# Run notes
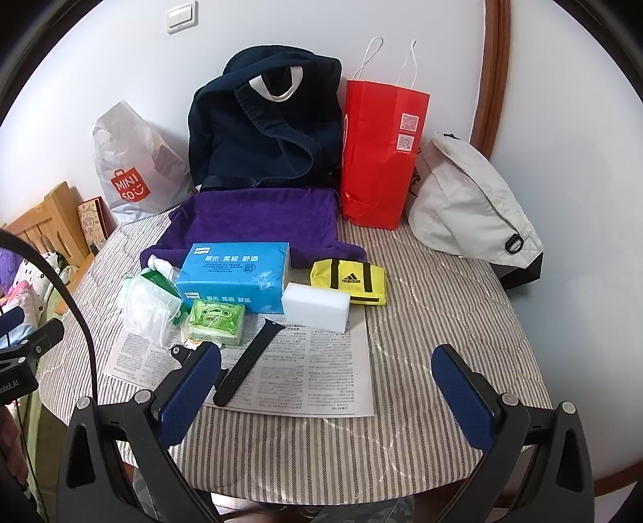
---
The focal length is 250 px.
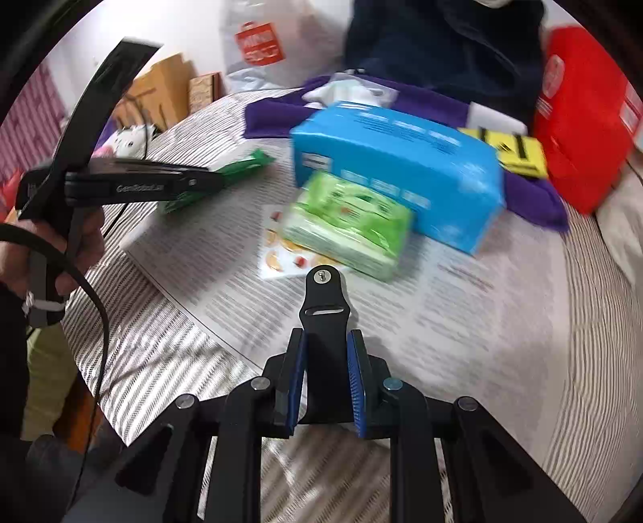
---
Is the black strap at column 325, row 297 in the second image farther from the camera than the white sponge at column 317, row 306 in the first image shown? No
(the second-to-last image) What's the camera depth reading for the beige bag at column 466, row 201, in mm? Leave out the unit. 339
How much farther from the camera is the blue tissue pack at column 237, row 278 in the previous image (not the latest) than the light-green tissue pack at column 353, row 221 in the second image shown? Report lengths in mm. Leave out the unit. 161
